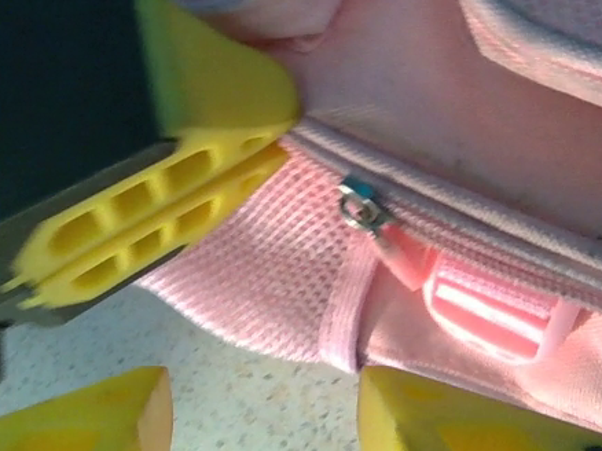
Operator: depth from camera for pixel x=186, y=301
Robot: 16.3cm
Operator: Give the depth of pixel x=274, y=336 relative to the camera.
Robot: 16.2cm
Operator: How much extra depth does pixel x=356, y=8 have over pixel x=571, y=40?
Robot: 2.7cm
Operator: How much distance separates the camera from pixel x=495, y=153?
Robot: 10.6cm
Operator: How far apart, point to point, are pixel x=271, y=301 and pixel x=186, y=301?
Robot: 2.7cm
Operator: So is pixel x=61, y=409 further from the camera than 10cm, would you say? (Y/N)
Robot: N
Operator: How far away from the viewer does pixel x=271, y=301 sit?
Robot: 15.8cm
